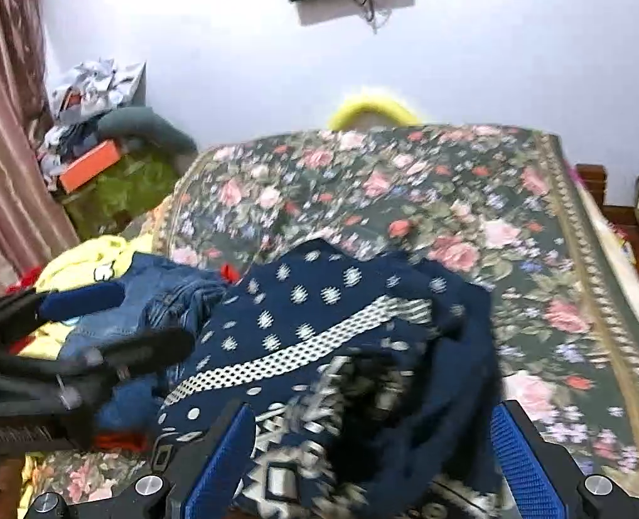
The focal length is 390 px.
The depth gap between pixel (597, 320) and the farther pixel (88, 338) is nine centimetres.
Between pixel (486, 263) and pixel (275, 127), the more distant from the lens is pixel (275, 127).
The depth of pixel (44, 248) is one hundred fifty-seven centimetres.
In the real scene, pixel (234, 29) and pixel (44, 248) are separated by one hundred thirty-one centimetres, point to point.
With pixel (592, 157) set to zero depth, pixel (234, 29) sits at twenty-two centimetres.
